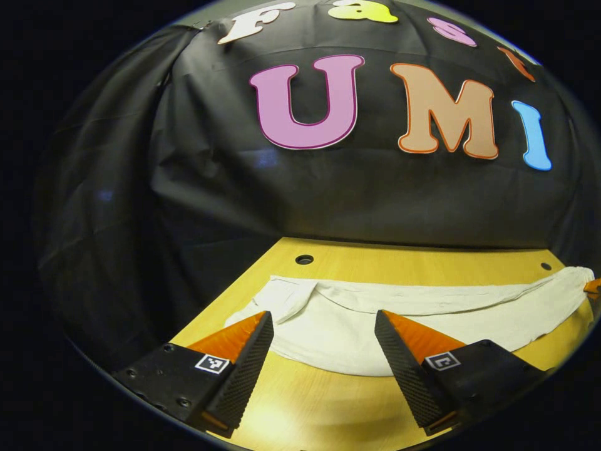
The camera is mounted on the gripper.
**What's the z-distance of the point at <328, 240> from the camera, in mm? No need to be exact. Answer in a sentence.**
The photo places the point at <328, 240> at a depth of 653 mm.

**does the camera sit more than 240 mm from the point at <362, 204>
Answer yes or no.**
Yes.

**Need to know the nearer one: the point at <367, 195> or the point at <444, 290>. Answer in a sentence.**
In the comparison between the point at <367, 195> and the point at <444, 290>, the closer to the camera is the point at <444, 290>.

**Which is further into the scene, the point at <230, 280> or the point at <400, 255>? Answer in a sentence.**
Comparing the point at <230, 280> with the point at <400, 255>, the object at greater depth is the point at <230, 280>.

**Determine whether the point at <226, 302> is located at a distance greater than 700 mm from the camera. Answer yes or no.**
No.

